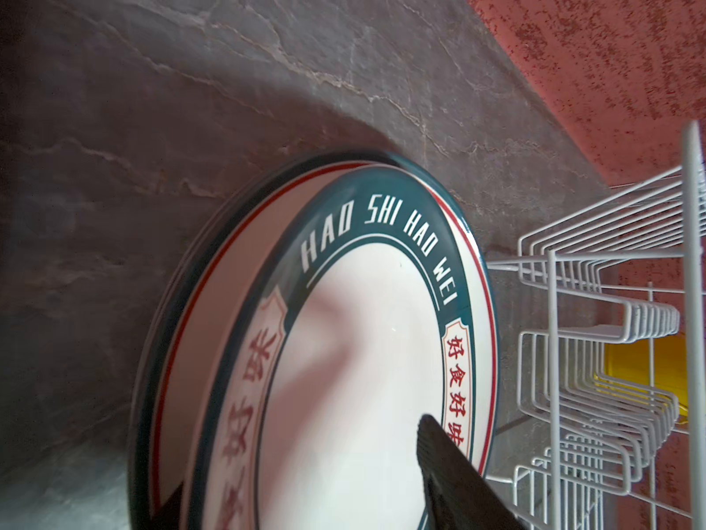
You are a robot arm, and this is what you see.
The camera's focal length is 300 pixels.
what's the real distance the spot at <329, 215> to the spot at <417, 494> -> 14.9 cm.
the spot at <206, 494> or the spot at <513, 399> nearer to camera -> The spot at <206, 494>.
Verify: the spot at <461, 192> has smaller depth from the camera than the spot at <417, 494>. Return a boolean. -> False
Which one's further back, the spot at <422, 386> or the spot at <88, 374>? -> The spot at <422, 386>.
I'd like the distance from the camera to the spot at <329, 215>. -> 10.5 cm.
